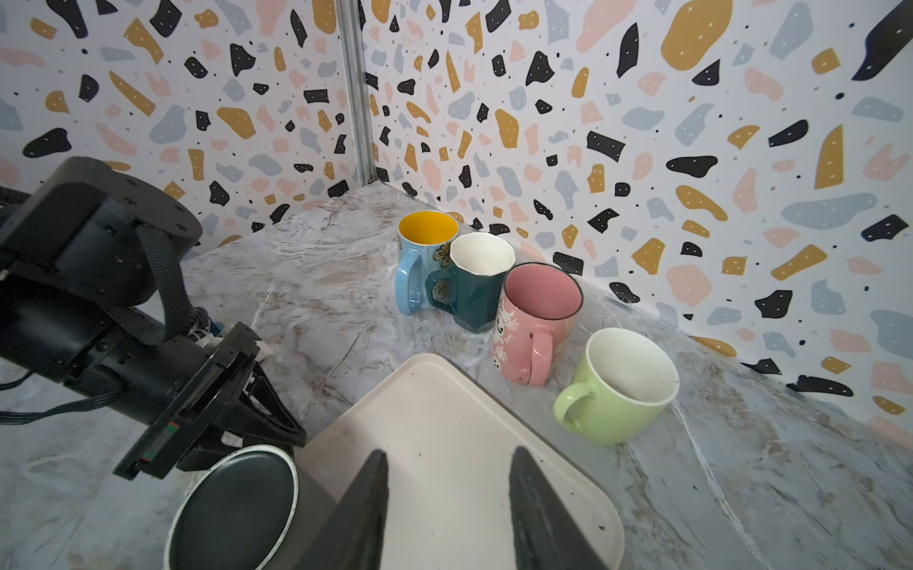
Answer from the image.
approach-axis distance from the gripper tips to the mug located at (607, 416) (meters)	0.151
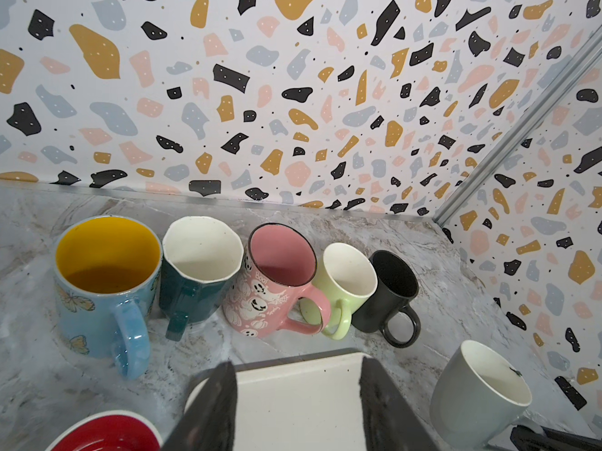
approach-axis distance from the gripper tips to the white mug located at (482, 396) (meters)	0.146
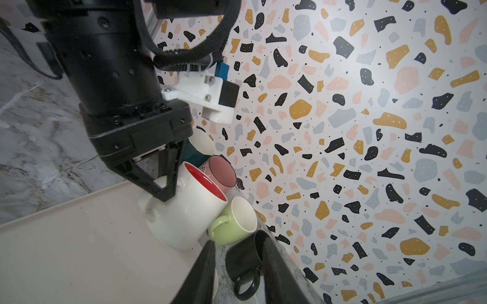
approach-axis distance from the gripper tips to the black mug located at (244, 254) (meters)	0.176
